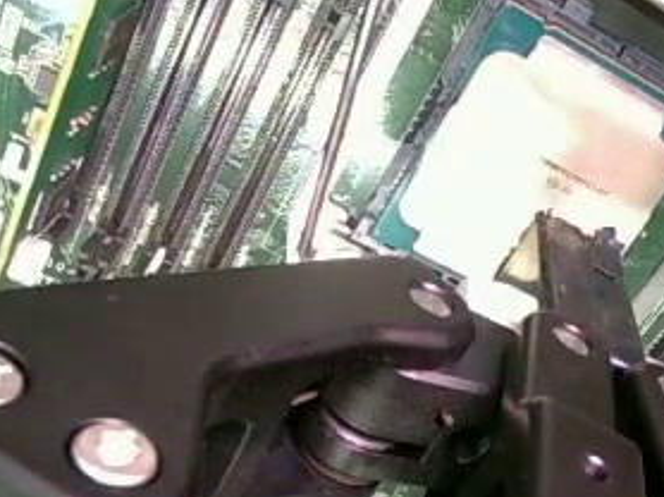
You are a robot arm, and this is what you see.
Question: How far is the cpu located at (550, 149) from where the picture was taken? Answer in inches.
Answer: 6.8

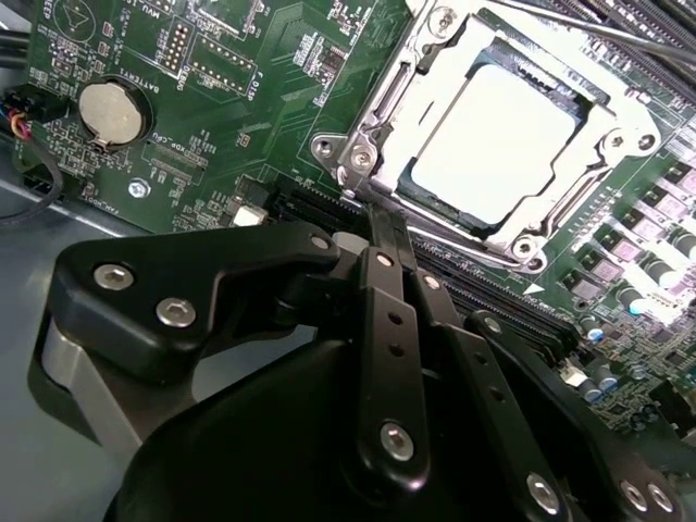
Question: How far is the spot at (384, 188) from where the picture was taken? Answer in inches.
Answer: 5.8

